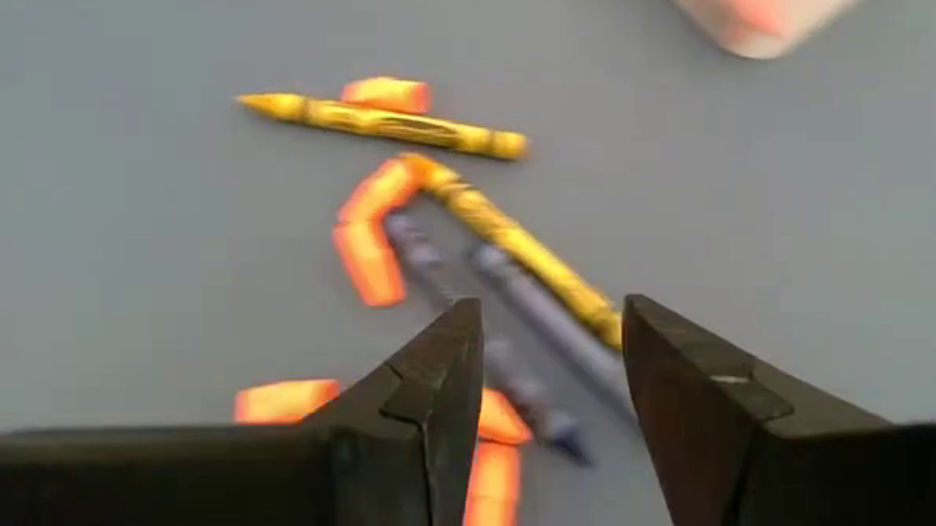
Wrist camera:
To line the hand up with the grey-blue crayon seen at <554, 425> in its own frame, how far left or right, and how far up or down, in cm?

It's 0.4 centimetres to the right and 4.1 centimetres down in the gripper's frame.

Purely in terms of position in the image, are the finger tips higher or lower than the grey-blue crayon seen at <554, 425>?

The finger tips are higher in the image.

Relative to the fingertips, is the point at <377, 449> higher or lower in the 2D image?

In the 2D image, the point at <377, 449> appears lower than the fingertips.

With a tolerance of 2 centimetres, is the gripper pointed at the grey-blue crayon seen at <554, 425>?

no

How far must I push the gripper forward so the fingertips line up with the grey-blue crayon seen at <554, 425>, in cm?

That'd be 1.7 centimetres.

